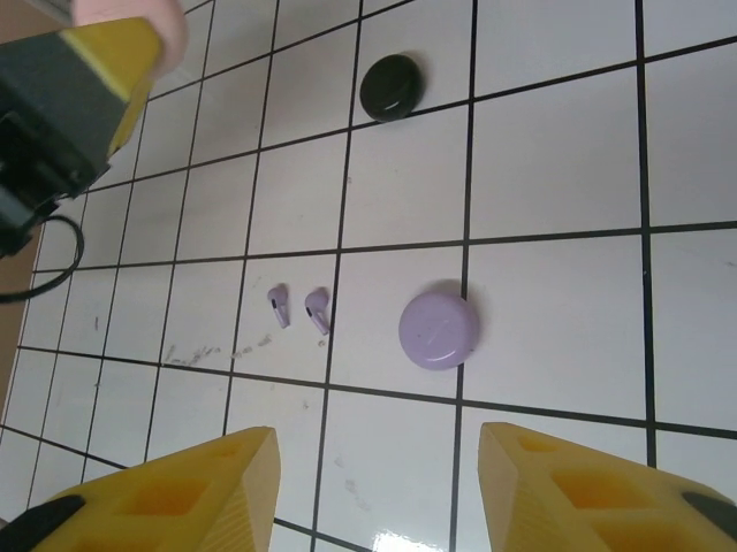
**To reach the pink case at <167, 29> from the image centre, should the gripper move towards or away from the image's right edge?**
away from

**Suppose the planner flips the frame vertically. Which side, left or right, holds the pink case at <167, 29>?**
left

